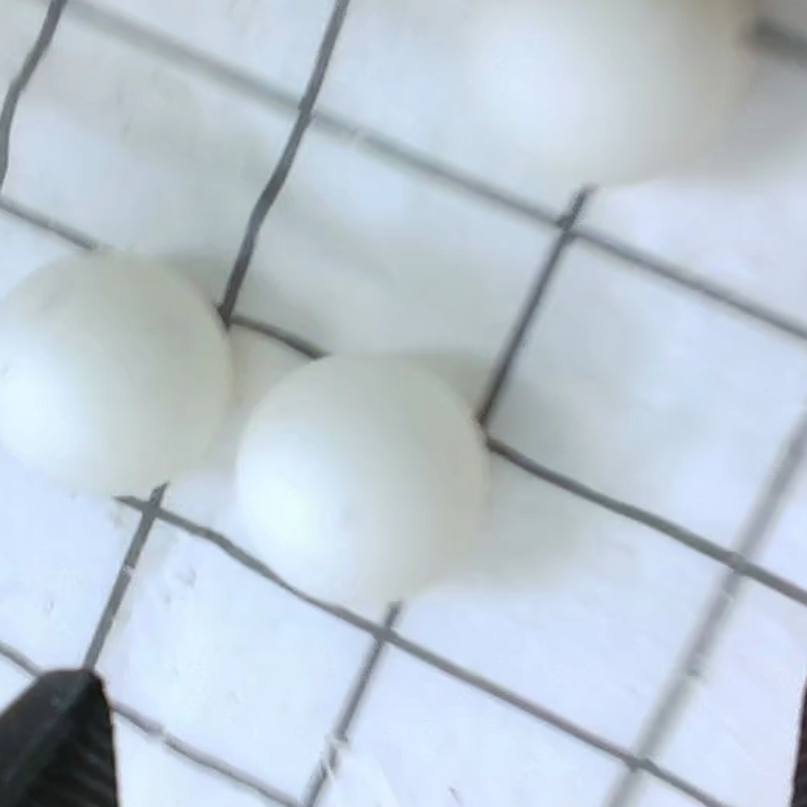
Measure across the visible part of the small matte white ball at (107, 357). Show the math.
True span ≈ 3.9 cm
Edges: (107, 254), (107, 494)
Span in the image = 494 − 254 = 240 px
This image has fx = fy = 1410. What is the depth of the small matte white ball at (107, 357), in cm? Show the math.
Depth = focal length × true span / span in the image = 1410 × 3.9 / 240 = 22.9 cm
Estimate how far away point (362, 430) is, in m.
0.218
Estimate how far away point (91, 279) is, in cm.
22.4
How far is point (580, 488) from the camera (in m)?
0.235
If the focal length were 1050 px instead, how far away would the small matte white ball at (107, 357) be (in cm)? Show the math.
Depth = focal length × true span / span in the image = 1050 × 3.9 / 240 = 17.1 cm
